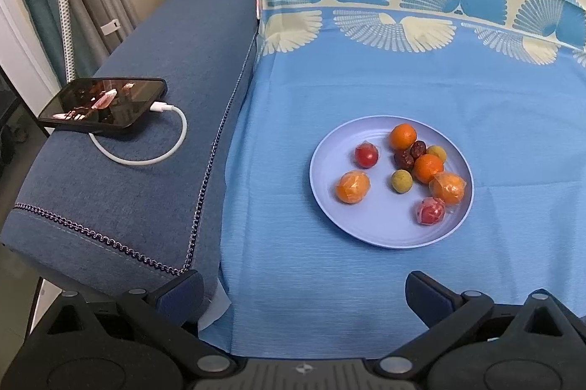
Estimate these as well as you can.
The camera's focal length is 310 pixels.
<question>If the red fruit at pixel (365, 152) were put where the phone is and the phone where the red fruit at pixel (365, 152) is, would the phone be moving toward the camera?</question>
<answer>no</answer>
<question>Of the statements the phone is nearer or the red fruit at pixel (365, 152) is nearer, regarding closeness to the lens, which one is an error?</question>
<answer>the red fruit is nearer</answer>
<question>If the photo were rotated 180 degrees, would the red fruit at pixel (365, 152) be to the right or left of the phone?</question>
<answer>left</answer>
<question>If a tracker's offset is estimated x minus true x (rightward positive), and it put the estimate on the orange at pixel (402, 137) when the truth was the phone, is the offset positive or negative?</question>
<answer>positive</answer>
